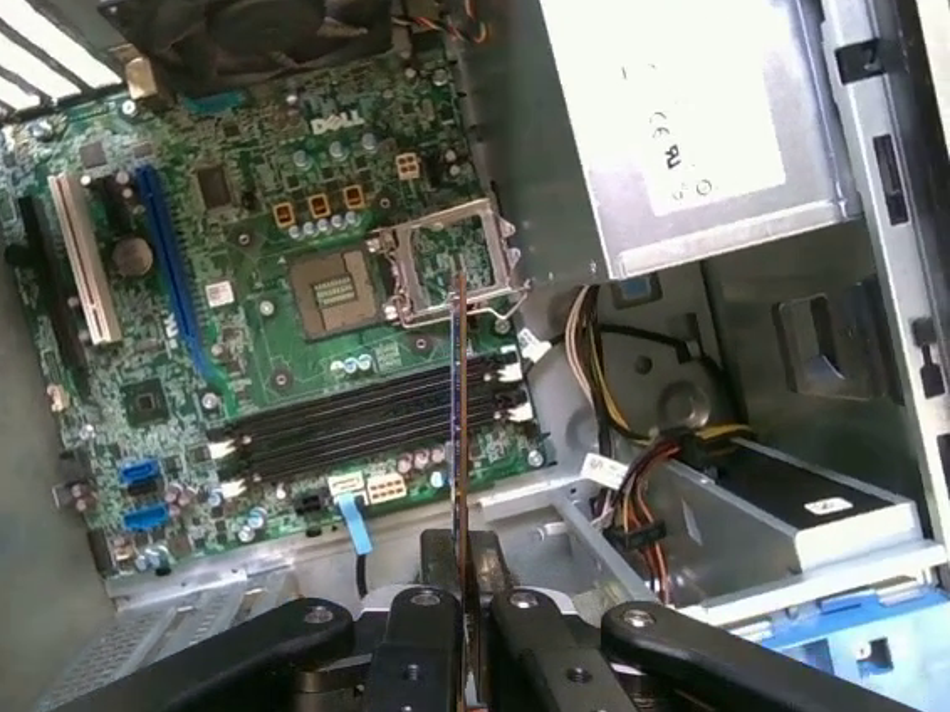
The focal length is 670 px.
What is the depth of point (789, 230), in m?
0.205
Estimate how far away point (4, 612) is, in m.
0.277
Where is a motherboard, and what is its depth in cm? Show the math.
Position in the image: (235, 262)
Endpoints: (39, 356), (508, 248)
Span in the image = sqrt((508 - 39)**2 + (356 - 248)**2) = 481 px
Actual span ~ 24.8 cm
Distance from the camera = focal length * actual span / span in the image = 670 * 24.8 / 481 = 34.5 cm
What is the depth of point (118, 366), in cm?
34.5
